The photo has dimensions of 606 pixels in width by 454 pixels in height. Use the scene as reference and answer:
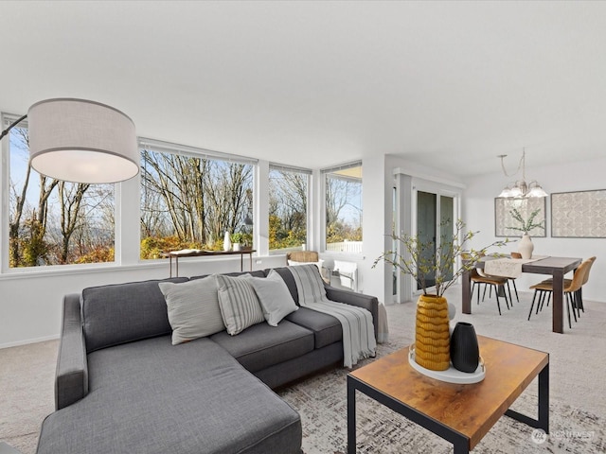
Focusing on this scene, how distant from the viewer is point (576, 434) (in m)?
1.71

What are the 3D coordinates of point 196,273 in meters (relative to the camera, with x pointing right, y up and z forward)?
(-1.53, -0.67, 4.30)

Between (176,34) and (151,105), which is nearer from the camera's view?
(176,34)

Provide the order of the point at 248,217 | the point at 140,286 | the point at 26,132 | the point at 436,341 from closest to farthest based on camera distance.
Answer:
the point at 436,341
the point at 140,286
the point at 26,132
the point at 248,217

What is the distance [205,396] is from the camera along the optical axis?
1.37m

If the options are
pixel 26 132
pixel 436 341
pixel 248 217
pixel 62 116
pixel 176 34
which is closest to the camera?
pixel 62 116

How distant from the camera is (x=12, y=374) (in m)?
2.46

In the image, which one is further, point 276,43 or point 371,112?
point 371,112

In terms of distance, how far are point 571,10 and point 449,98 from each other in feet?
3.60

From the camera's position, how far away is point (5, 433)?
5.69ft

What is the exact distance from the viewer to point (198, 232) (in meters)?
4.48

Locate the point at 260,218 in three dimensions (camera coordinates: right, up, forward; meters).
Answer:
(-0.72, 0.14, 5.10)

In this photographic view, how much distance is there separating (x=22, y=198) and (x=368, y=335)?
3920 mm

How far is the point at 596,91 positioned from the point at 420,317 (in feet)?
8.74

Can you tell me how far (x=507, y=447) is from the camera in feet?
5.27

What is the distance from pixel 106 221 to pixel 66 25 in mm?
2525

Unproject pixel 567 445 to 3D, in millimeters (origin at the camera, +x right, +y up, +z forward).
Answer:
(1439, -1186, 1631)

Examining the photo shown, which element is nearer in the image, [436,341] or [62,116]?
[62,116]

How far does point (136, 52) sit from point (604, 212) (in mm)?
6744

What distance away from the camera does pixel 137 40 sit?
1.90m

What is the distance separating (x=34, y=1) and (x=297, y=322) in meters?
2.57

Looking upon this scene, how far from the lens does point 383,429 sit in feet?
5.73

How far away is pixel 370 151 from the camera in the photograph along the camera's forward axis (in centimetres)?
450
